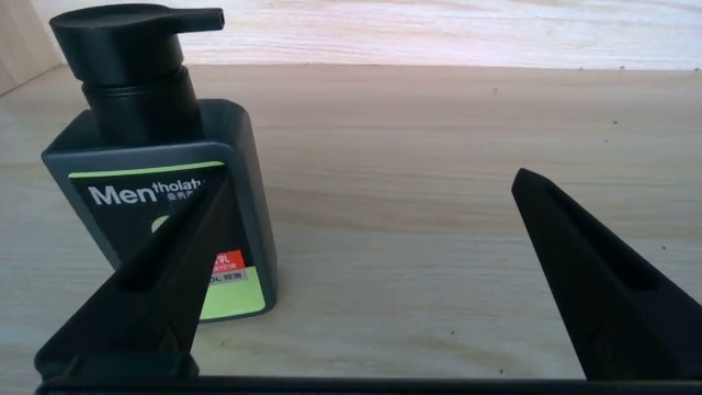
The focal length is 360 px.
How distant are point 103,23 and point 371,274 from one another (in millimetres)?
159

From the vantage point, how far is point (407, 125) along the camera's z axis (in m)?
0.330

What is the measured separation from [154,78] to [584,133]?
1.118 ft

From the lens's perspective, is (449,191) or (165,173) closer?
(165,173)

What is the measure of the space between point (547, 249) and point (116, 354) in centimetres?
10.4

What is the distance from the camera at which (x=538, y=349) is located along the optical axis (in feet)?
0.547

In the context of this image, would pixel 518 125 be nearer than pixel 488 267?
No

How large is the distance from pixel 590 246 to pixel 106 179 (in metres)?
0.150

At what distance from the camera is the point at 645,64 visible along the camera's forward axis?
427 millimetres

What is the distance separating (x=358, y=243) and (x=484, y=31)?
32.9cm

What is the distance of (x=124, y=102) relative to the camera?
117 mm

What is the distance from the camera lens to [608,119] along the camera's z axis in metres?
0.339

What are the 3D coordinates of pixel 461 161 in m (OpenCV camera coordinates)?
(0.088, -0.031, 0.288)

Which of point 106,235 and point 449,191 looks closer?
point 106,235

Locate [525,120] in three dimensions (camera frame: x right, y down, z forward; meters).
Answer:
(0.166, -0.076, 0.339)

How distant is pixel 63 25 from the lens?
0.106 m

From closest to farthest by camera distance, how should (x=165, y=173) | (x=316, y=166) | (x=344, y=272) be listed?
1. (x=165, y=173)
2. (x=344, y=272)
3. (x=316, y=166)

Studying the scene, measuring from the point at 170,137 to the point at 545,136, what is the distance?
305 mm

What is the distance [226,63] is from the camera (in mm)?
447

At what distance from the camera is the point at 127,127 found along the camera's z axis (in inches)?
4.76

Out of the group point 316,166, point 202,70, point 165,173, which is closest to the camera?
point 165,173

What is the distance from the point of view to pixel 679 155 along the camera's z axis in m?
0.293

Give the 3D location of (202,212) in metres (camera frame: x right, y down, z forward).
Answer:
(-0.041, 0.003, 0.099)
